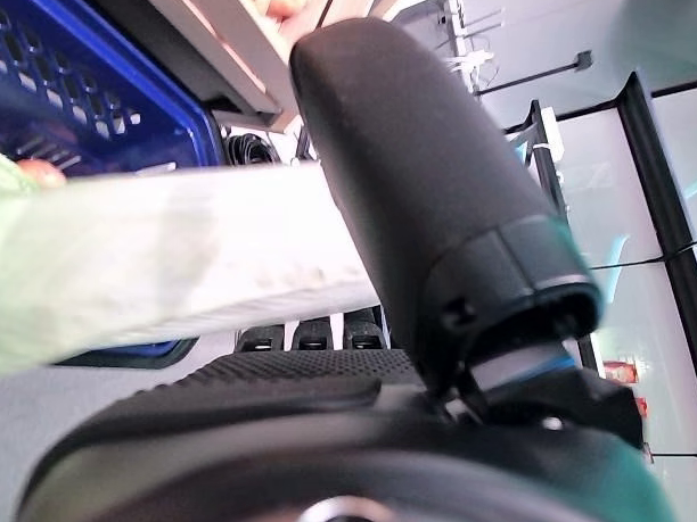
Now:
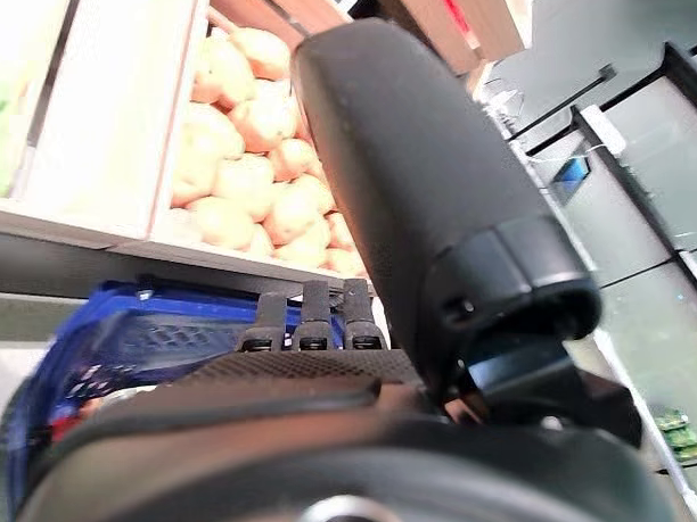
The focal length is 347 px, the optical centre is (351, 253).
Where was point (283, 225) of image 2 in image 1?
out of view
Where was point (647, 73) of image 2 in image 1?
[606, 98]
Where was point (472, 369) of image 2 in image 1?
on the gripper
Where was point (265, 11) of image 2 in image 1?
out of view
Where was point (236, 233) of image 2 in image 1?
out of view
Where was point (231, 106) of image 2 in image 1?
out of view
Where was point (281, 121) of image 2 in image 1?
out of view
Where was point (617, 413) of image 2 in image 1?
on the gripper
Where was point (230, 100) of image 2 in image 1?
out of view
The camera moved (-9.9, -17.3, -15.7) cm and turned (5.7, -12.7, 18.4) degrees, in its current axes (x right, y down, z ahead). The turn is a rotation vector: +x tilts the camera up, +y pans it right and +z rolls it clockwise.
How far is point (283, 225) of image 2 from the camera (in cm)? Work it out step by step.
In image 1: out of view, so can't triangulate
Estimated depth ≈ 37.2 cm
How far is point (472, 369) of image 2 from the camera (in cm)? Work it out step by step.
In image 1: it moves with the camera, so can't triangulate
Estimated depth ≈ 5.4 cm
